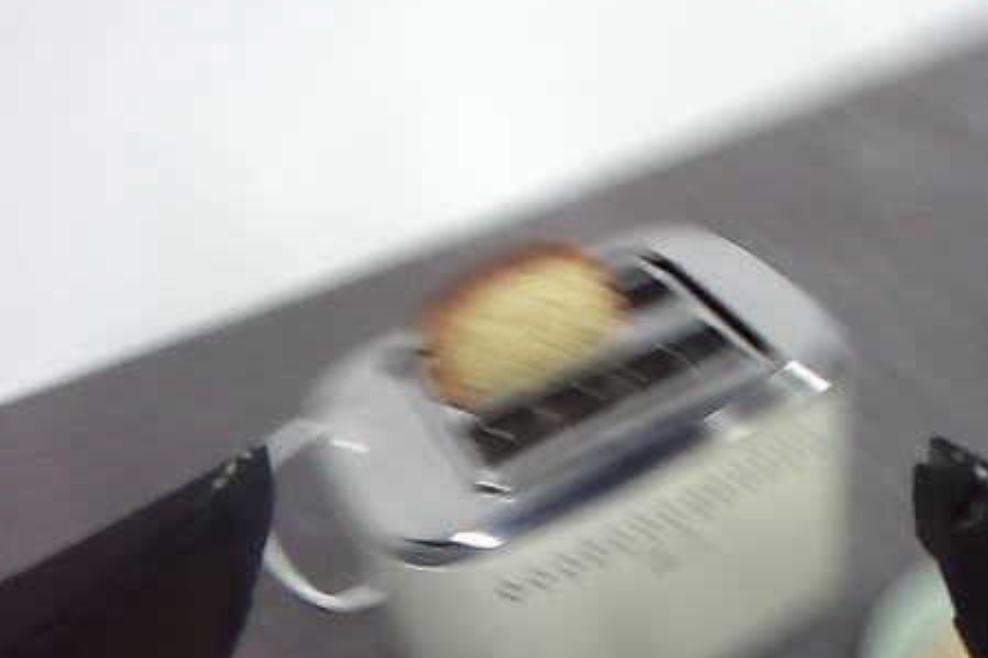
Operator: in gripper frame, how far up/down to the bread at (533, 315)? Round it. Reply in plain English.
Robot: The TCP, moving up or down in the gripper's own frame to center on the bread at (533, 315), needs to go 13 centimeters down.
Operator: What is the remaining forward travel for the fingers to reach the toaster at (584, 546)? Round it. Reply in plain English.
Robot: 27 centimeters along the approach axis.
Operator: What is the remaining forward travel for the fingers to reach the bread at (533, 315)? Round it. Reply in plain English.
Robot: About 36 centimeters along the axis.
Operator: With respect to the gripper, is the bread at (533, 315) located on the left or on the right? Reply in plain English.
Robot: From what I can see, left.
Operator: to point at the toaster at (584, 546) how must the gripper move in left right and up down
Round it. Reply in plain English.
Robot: 1 centimeter to the left and 20 centimeters down in the gripper frame.
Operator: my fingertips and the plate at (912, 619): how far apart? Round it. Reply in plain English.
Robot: The gap is 5 centimeters.
